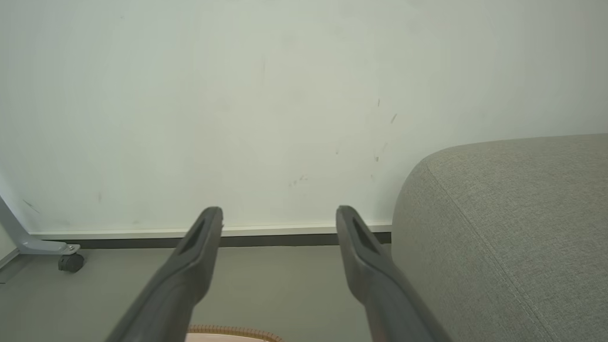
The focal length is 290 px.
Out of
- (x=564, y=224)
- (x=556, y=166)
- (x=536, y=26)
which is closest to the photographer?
(x=564, y=224)

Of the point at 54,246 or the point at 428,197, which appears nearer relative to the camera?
the point at 428,197

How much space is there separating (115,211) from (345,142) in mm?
673

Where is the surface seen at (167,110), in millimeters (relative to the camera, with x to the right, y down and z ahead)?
(-311, -138, 651)

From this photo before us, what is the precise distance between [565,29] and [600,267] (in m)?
0.50

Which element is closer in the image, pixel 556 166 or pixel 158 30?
pixel 556 166

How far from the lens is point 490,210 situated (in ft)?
1.12

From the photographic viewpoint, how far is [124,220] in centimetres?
79.2

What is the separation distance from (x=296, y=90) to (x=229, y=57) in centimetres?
15.2

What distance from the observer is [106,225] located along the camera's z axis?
2.633 ft

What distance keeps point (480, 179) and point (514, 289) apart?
0.17 metres

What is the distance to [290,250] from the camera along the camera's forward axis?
0.78 m

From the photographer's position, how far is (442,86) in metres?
0.60

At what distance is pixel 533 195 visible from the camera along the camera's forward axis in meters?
0.34

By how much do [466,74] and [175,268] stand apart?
0.65m

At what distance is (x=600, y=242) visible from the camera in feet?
0.84

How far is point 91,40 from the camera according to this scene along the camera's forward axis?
23.51 inches

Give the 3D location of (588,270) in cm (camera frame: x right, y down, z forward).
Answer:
(24.9, 8.6, 23.9)

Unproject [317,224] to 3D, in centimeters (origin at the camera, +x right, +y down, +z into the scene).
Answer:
(3.7, 14.6, 75.7)

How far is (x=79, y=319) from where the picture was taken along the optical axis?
61.1 centimetres

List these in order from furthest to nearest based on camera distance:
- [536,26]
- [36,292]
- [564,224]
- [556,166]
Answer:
[36,292]
[536,26]
[556,166]
[564,224]

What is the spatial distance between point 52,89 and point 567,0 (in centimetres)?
105.4

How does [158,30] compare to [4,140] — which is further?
[4,140]
